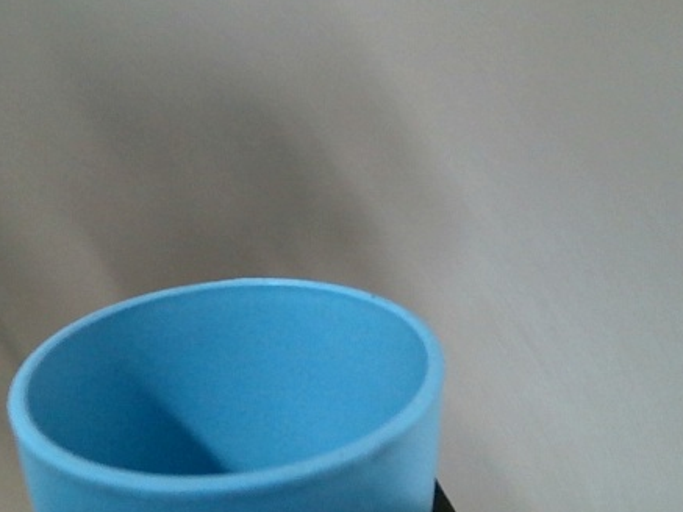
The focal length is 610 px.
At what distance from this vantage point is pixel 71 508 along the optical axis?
0.087 meters

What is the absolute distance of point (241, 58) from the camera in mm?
256

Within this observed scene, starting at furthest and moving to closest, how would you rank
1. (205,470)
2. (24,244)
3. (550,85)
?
(24,244), (550,85), (205,470)

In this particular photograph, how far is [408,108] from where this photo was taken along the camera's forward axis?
25.3cm

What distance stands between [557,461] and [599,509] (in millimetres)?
28

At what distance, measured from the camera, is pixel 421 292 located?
261 mm

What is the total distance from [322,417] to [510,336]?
5.41 inches

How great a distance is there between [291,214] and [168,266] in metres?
0.061

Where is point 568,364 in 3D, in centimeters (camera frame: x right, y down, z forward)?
(9.5, 4.6, 26.0)

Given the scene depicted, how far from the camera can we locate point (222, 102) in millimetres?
259

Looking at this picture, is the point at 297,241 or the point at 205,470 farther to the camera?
the point at 297,241

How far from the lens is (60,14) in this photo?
25.9 cm

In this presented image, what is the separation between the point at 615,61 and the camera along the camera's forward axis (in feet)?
0.804

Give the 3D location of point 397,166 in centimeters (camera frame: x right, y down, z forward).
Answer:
(2.3, -3.8, 25.6)

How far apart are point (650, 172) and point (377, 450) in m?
0.204

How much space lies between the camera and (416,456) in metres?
0.103

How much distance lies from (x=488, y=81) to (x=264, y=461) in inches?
6.94

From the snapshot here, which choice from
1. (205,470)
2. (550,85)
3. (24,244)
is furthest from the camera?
(24,244)

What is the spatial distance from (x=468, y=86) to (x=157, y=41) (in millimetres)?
134

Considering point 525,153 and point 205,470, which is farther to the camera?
point 525,153

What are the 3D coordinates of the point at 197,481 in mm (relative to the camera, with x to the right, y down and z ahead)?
(-20, 32, 83)

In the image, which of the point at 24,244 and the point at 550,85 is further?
the point at 24,244

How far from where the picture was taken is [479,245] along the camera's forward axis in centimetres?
25.7
